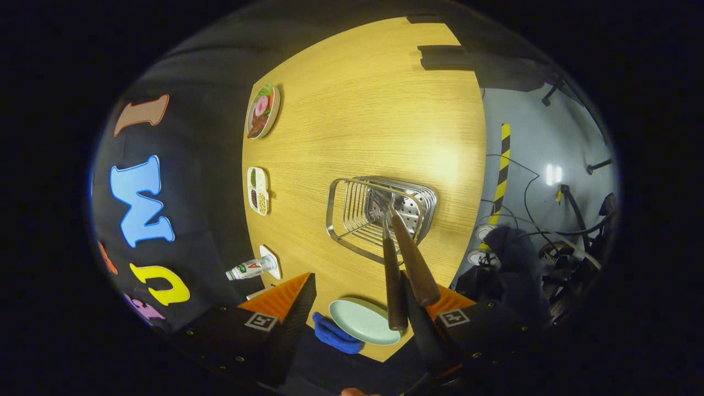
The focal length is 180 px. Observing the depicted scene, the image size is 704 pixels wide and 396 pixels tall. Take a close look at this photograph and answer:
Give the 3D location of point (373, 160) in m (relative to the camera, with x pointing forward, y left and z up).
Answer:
(0.261, -0.025, 0.077)

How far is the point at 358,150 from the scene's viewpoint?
274 millimetres

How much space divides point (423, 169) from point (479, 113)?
0.115 m

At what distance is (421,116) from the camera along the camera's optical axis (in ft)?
0.654

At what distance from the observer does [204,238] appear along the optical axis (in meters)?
0.553

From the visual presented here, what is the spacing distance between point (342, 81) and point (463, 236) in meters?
0.356

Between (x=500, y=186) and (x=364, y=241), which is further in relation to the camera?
(x=500, y=186)

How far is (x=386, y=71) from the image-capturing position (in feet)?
0.676

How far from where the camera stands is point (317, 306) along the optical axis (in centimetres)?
47.1

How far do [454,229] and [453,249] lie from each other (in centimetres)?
3.2

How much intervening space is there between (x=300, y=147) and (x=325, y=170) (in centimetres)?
10.6

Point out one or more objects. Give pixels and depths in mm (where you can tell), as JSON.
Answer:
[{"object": "blue cloth", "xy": [334, 335], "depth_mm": 368}, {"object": "yellow-black striped strip", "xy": [502, 170], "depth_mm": 662}, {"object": "divided snack dish", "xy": [257, 190], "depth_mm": 522}, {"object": "pale green plate", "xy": [362, 322], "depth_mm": 338}, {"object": "wire cutlery holder", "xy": [379, 212]}, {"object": "small water bottle", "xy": [248, 269]}]

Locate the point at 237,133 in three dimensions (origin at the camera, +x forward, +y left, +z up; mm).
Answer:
(597, 511, 356)

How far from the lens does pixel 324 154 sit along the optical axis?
0.322 meters

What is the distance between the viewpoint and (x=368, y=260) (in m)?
0.302

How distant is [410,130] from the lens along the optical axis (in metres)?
0.214

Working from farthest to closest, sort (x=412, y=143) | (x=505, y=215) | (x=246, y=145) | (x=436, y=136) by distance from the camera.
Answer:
(x=505, y=215), (x=246, y=145), (x=412, y=143), (x=436, y=136)

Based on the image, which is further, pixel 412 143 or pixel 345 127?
pixel 345 127
